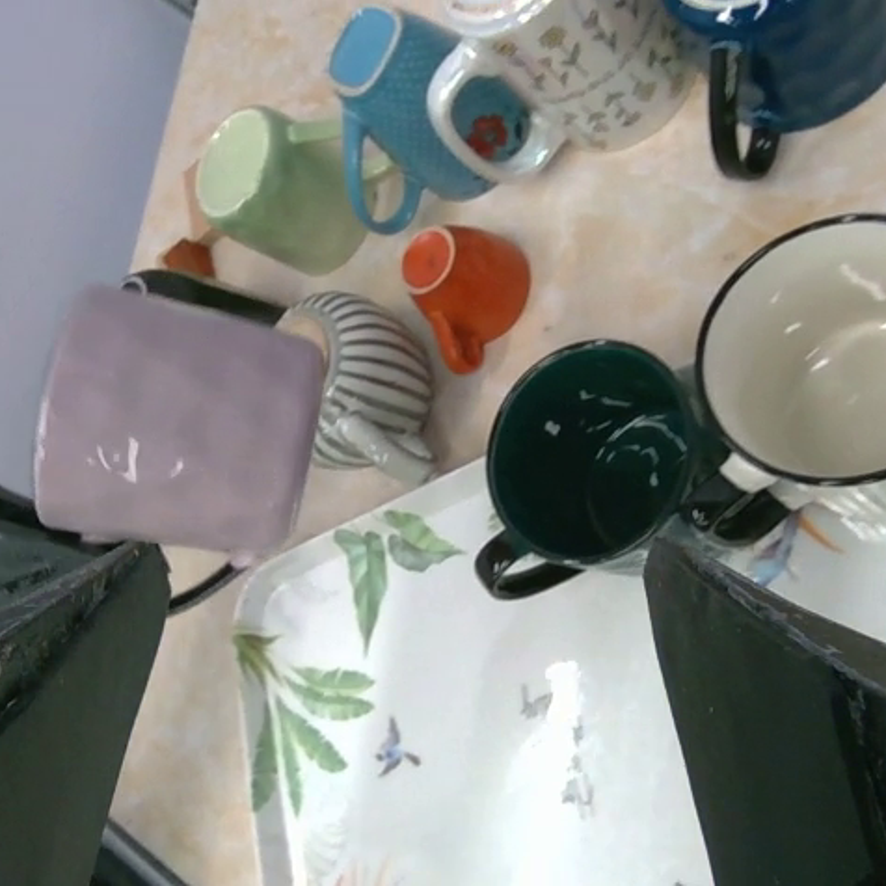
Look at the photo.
A sideways reach starts at the green mug at pixel x=270, y=170 and ends at the orange mug at pixel x=468, y=267. Which image direction is that, right or left?
Answer: Right.
Is the orange mug at pixel x=468, y=267's pixel column index in the image higher than the green mug at pixel x=270, y=170's?
Answer: Yes.
